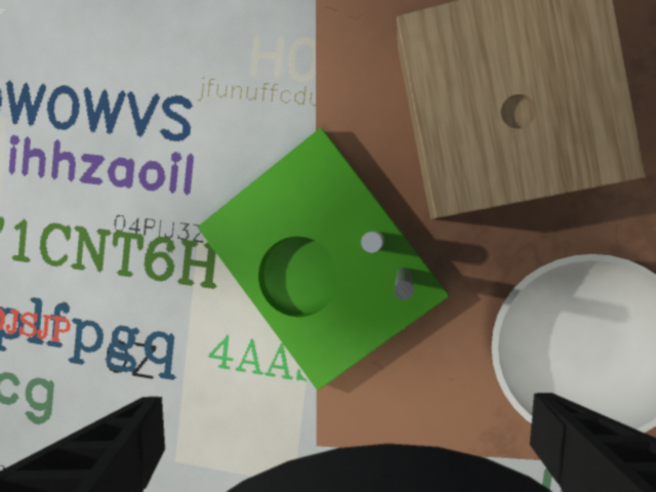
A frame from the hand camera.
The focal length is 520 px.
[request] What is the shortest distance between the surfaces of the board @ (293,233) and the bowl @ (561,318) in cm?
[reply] 2.5
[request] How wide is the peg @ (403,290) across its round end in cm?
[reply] 0.8
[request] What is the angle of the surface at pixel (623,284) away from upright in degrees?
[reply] 44
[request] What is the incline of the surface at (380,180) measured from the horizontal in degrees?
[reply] 0
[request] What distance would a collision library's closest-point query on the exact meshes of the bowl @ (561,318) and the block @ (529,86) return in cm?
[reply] 3.0
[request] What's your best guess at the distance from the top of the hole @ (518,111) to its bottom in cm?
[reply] 0.5
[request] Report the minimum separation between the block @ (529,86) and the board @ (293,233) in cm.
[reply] 1.7
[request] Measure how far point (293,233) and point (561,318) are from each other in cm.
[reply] 14.6
